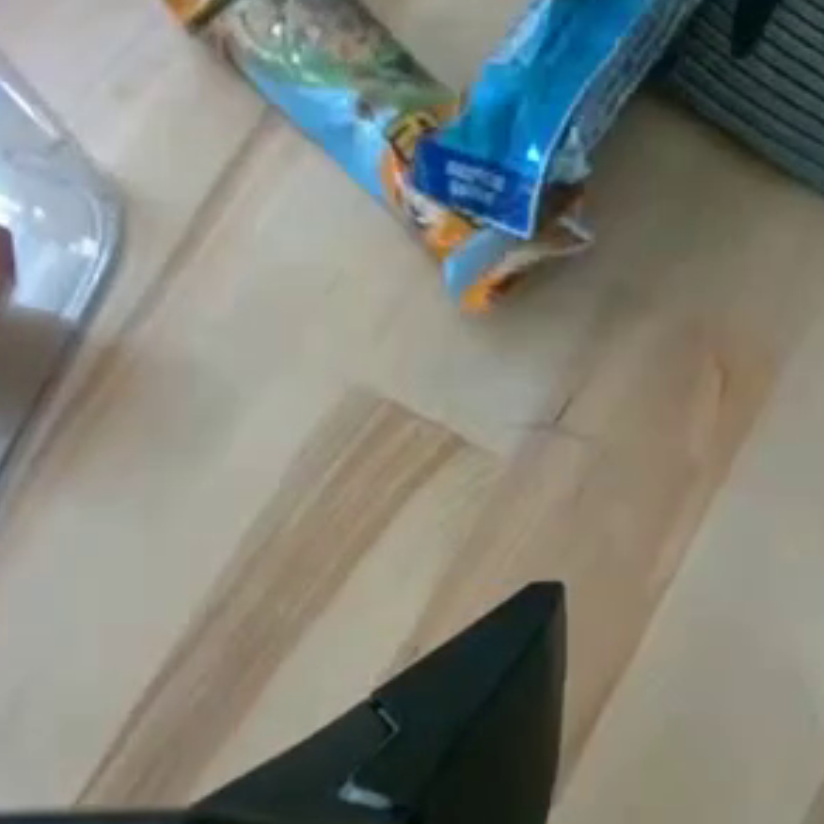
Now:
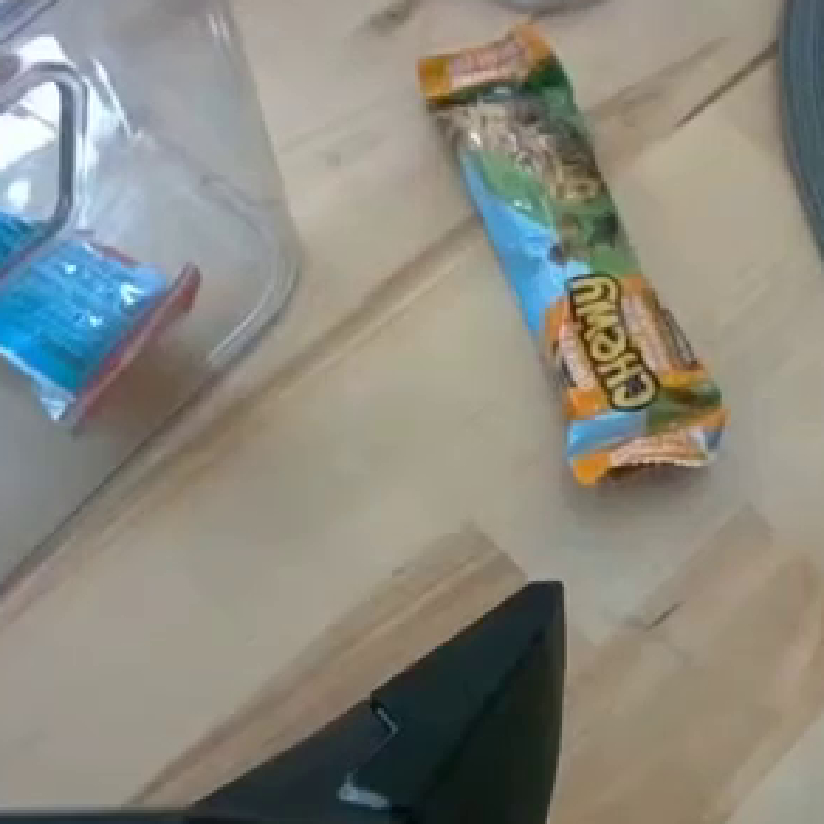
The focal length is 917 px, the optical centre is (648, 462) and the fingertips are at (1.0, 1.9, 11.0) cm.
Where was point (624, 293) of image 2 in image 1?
[443, 117]
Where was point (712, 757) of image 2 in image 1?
[640, 530]
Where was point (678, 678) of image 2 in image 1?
[593, 463]
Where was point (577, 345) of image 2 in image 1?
[419, 186]
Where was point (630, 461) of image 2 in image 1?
[510, 270]
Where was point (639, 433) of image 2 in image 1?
[512, 242]
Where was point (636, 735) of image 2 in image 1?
[566, 529]
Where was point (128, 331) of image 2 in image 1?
out of view
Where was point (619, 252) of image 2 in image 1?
[423, 86]
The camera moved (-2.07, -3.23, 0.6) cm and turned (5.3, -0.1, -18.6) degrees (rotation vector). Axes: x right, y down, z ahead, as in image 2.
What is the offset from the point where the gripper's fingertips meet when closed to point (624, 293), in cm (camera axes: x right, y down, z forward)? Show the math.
In image 1: (443, 117)
Lens distortion: small
With the camera's turn undone = (443, 117) rotated by (-5.3, 0.1, 18.6) degrees = (555, 165)
Parallax in y = 165 - 293 = -128 px
Pixels from centre = 165 - 462 = -297 px
Depth = (focal length * move down - pixels from centre * move ahead) / parallax = (917 * (-3.23) - (-297) * 0.6) / (-128) = (-2961.91 - (-178.2)) / (-128) = -2783.71 / (-128) = 21.7 cm
Right of the camera = (x - centre x) * depth / focal length = (624 - 648) * 21.7 / 917 = -0.6 cm
Down from the camera = (y - centre y) * depth / focal length = (293 - 462) * 21.7 / 917 = -4.0 cm
From the fingertips = (right, down, depth) - fingertips = (-0.6, -4.0, 21.7) - (1.0, 1.9, 11.0) = (-1.6, -5.9, 10.7) cm
Between the fingers? no
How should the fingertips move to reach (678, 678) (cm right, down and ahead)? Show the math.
In image 1: (593, 463)
Lens distortion: small
With the camera's turn undone = (593, 463) rotated by (-5.3, 0.1, 18.6) degrees = (583, 529)
Parallax in y = 529 - 678 = -149 px
Pixels from centre = 529 - 462 = 67 px
Depth = (focal length * move down - pixels from centre * move ahead) / parallax = (917 * (-3.23) - 67 * 0.6) / (-149) = (-2961.91 - 40.2) / (-149) = -3002.11 / (-149) = 20.1 cm
Right of the camera = (x - centre x) * depth / focal length = (678 - 648) * 20.1 / 917 = 0.7 cm
Down from the camera = (y - centre y) * depth / focal length = (678 - 462) * 20.1 / 917 = 4.7 cm
From the fingertips = (right, down, depth) - fingertips = (0.7, 4.7, 20.1) - (1.0, 1.9, 11.0) = (-0.3, 2.8, 9.1) cm
Between the fingers? no
